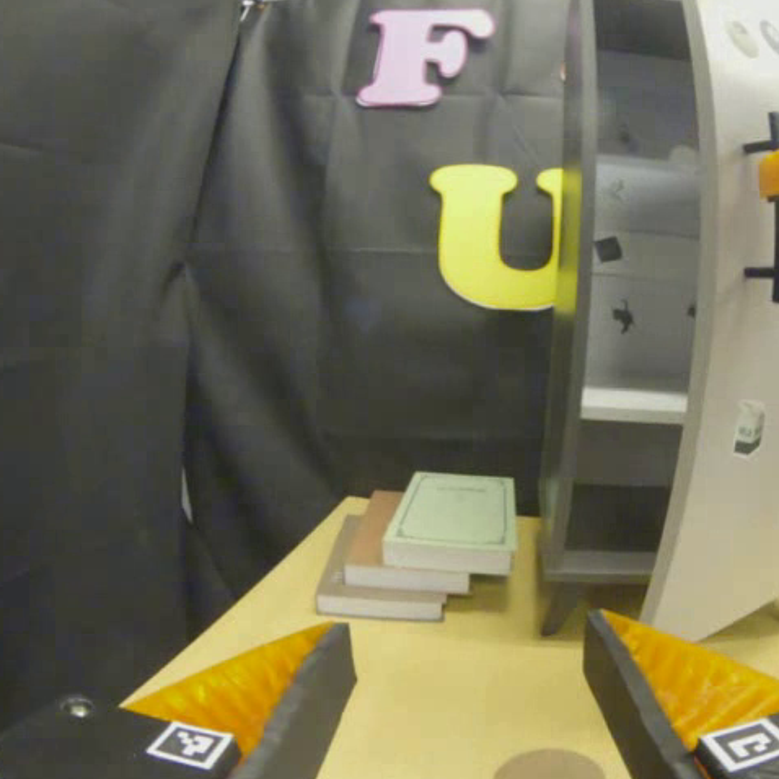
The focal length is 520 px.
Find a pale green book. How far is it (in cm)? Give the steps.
Pixel: (453, 517)
Edges: (393, 516), (516, 528)
Size in pixels = √((516 − 393)² + (528 − 516)²) = 124 px
Real size ≈ 17.4 cm
Distance from the camera = focal length × real size ÷ size in pixels = 520 × 17.4 ÷ 124 = 73.0 cm
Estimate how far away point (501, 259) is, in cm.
94.9
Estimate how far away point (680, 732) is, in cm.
7.7
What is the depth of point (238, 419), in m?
0.978
